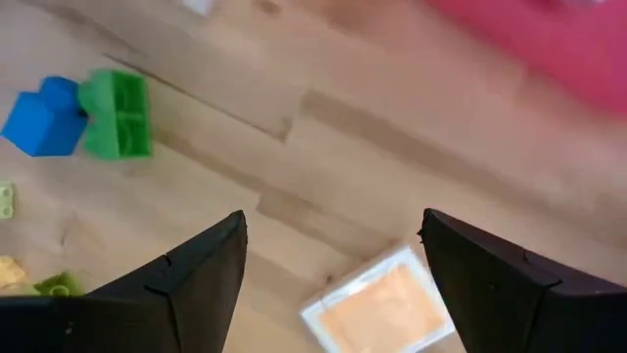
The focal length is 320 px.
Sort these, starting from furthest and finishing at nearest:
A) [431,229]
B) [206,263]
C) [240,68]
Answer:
1. [240,68]
2. [431,229]
3. [206,263]

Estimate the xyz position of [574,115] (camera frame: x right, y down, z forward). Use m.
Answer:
(0.170, -0.038, 0.205)

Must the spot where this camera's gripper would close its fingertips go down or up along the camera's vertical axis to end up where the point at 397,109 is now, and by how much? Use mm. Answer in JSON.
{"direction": "up", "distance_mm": 64}

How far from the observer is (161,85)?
0.808 feet

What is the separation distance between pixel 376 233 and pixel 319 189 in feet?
0.171

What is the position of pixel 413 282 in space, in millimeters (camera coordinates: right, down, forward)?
(67, 72, 212)

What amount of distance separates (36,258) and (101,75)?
18.2cm

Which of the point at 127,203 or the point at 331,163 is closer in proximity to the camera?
the point at 331,163

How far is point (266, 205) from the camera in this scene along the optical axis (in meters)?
0.243

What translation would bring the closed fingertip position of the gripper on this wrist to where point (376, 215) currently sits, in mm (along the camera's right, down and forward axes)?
(35, 11, 122)

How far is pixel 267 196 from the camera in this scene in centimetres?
24.2

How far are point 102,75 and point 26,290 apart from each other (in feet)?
0.695

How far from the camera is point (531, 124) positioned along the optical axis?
210 mm

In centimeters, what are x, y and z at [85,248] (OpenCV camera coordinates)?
(-19.4, 6.3, 27.1)

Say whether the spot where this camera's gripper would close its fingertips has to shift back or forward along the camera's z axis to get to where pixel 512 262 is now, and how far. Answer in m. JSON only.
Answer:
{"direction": "back", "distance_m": 0.041}

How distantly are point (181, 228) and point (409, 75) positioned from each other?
20.8 cm

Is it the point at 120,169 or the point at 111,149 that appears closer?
the point at 111,149

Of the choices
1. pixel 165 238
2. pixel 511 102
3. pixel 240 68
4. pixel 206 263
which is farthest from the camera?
pixel 165 238

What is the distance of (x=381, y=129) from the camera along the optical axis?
0.737ft

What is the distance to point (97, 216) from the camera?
0.873 feet

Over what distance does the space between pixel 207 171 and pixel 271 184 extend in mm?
53

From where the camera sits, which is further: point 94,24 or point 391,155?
point 94,24

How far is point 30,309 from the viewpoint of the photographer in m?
0.035

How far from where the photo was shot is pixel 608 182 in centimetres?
20.6

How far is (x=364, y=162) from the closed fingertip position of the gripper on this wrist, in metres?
0.125

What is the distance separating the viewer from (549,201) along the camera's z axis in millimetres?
213

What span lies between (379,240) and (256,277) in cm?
10.0
